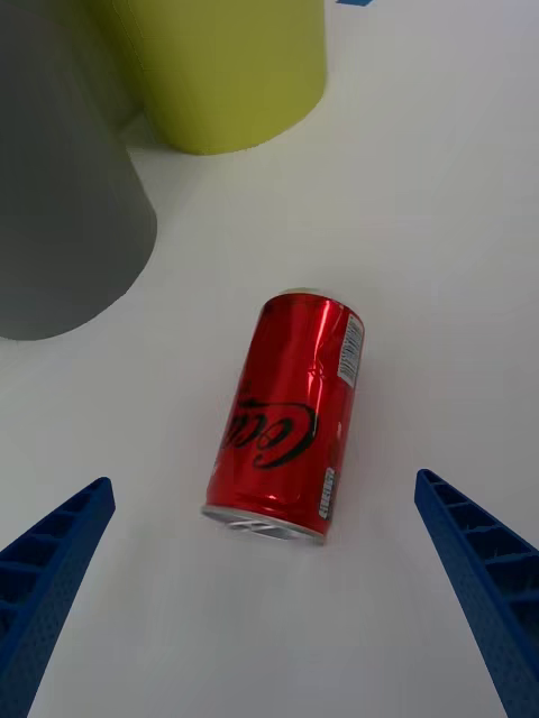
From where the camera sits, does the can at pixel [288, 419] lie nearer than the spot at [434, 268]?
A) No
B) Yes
B)
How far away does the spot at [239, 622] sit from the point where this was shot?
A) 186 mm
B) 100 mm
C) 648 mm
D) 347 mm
A)
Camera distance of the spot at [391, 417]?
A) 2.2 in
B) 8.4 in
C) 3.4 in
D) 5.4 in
B)
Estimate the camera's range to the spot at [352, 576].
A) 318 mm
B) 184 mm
B)
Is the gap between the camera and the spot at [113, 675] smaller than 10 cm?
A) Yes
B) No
B)
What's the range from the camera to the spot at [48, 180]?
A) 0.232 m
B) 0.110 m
A)
